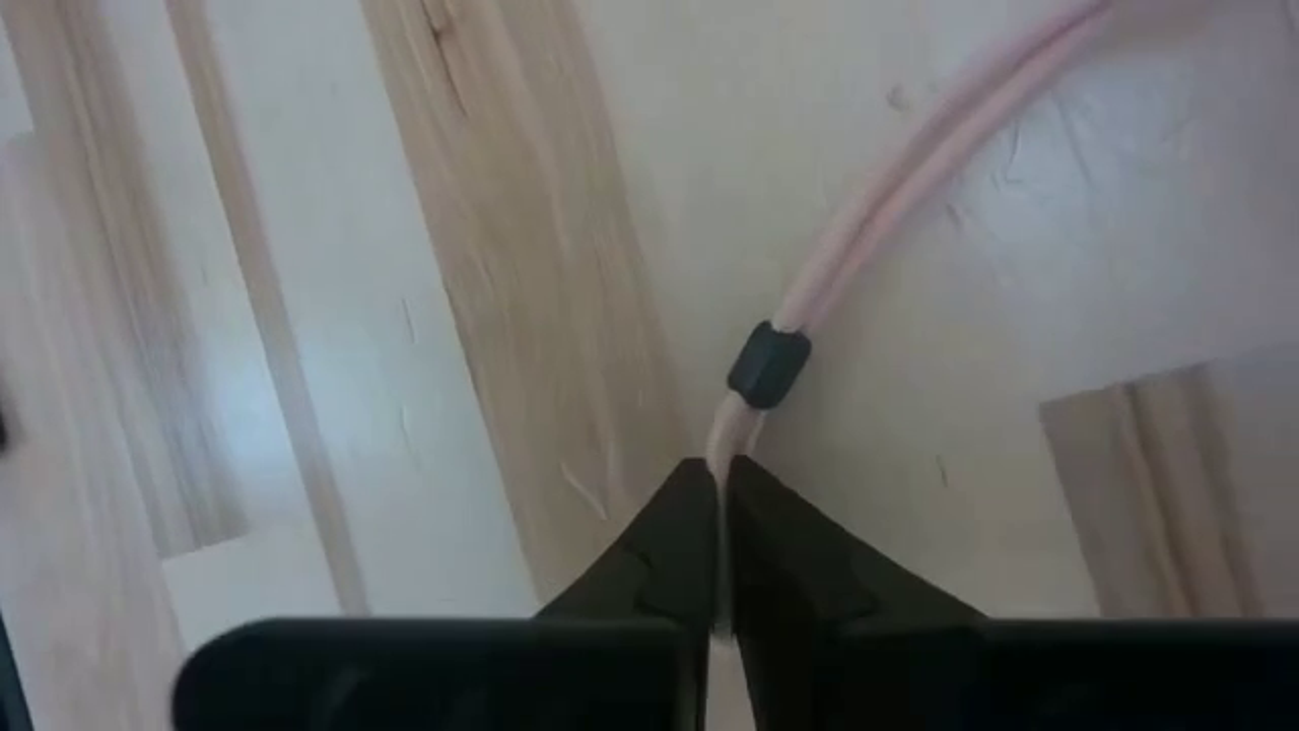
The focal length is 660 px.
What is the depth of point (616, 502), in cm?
11.3
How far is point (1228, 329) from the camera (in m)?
0.089
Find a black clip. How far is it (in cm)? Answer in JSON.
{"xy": [772, 366], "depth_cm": 9.9}
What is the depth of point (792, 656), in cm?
6.7
